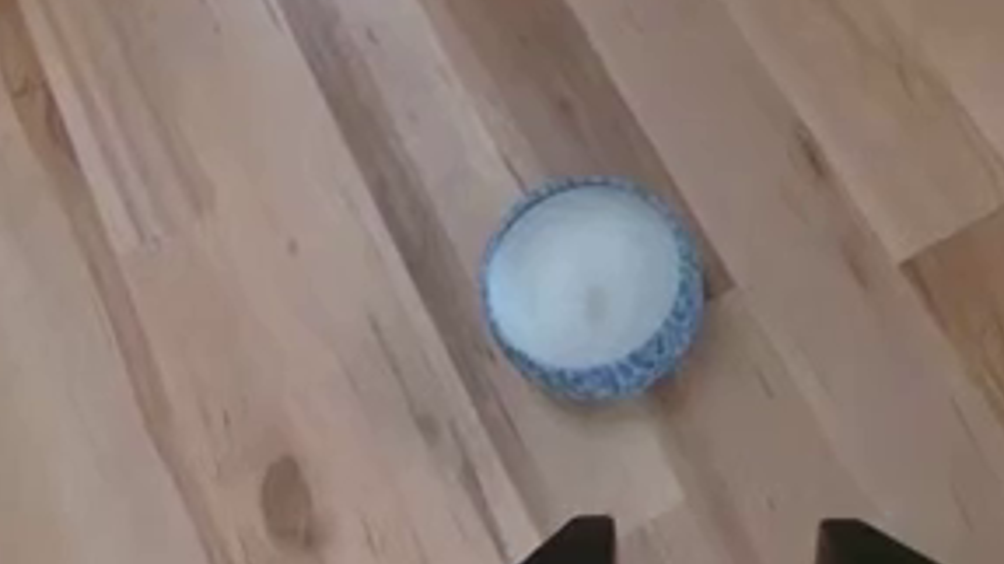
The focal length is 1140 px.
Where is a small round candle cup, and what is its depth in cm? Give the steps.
Location: (592, 289)
Endpoints: (592, 176), (592, 401)
Apparent size = 401 − 176 = 225 px
Physical size ≈ 6.5 cm
Depth = focal length × physical size / apparent size = 1140 × 6.5 / 225 = 32.9 cm
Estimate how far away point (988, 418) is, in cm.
32.3
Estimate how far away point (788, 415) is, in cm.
33.3
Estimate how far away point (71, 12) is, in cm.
41.8
